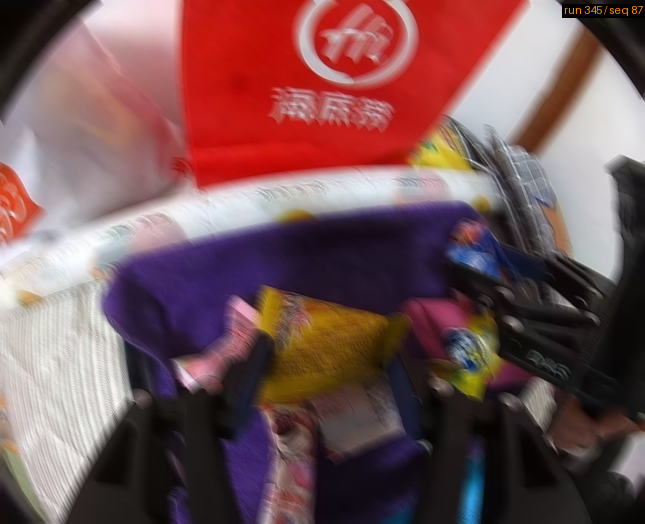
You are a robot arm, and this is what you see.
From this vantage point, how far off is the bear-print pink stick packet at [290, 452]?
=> ~10.8 cm
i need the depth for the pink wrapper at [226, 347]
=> ~12.5 cm
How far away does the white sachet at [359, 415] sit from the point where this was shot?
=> ~13.0 cm
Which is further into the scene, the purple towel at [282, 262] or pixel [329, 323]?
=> the purple towel at [282, 262]
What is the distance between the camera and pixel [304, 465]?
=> ~10.6 cm
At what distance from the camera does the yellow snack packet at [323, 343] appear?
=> ~10.7 cm
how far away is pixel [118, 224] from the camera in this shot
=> ~11.9 cm
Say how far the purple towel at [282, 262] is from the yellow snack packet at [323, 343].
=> ~8.4 cm
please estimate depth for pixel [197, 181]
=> ~18.2 cm
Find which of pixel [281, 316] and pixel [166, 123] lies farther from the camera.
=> pixel [166, 123]
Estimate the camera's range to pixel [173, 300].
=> ~14.4 cm
